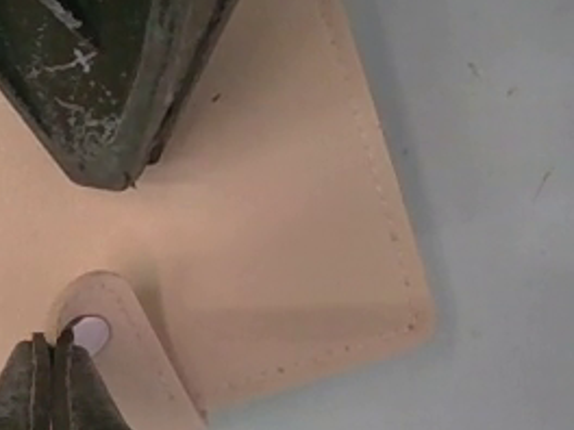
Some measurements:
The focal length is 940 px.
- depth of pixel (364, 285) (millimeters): 165
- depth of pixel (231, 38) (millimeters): 155
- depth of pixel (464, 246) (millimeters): 195
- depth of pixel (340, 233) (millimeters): 163
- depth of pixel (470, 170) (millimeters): 192
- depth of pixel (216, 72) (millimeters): 155
